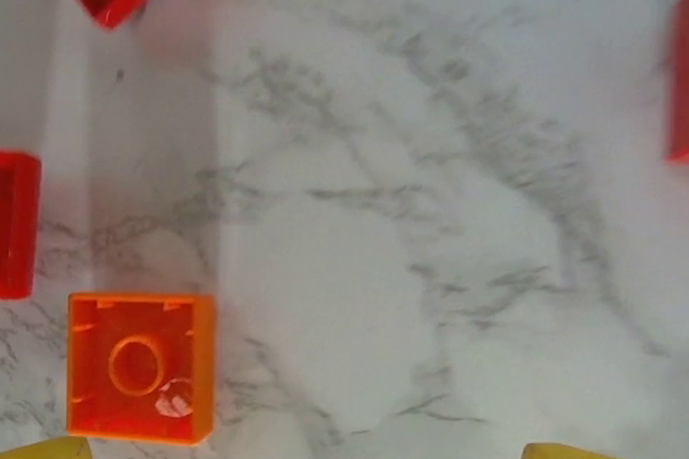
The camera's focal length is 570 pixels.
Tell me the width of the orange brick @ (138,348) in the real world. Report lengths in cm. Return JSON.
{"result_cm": 3.2}
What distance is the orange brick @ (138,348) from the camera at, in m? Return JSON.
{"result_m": 0.125}
